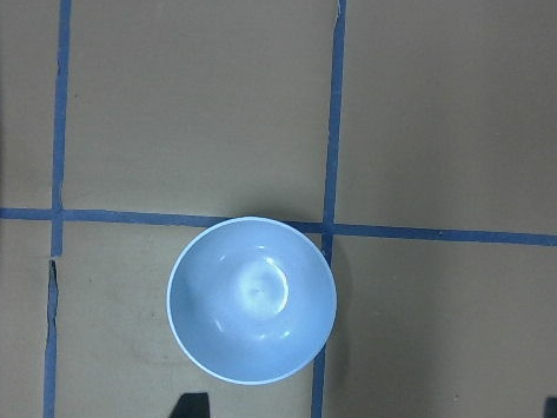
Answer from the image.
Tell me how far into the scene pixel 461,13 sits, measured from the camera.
481 millimetres
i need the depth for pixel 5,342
511 millimetres
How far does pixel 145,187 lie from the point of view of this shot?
502 millimetres
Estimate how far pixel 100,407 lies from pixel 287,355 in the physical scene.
187 millimetres
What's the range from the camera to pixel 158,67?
499 millimetres
